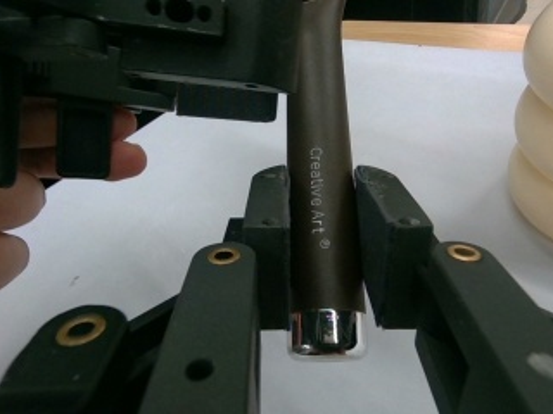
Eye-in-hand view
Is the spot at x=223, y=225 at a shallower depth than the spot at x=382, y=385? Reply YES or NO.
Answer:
NO.
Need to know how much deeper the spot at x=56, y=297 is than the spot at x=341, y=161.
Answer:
17.2 cm.
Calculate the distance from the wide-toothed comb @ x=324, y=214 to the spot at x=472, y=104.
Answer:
24.5 cm.
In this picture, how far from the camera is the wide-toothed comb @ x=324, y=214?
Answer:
8.4 cm.
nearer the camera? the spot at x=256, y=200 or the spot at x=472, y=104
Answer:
The spot at x=256, y=200.
